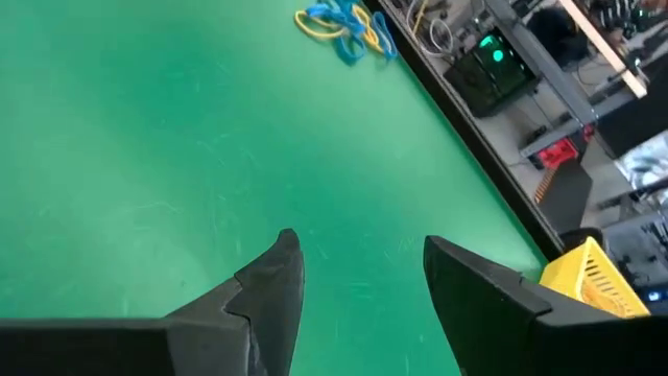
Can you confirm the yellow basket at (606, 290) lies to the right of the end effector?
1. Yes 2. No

1.

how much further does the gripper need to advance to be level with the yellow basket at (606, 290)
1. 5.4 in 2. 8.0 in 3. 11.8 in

2.

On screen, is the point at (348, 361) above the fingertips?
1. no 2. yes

1.

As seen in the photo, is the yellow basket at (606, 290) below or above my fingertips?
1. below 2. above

1.

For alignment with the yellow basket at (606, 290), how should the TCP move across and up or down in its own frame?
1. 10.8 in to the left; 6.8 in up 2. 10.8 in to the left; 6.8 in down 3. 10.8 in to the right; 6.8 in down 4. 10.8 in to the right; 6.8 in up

3.

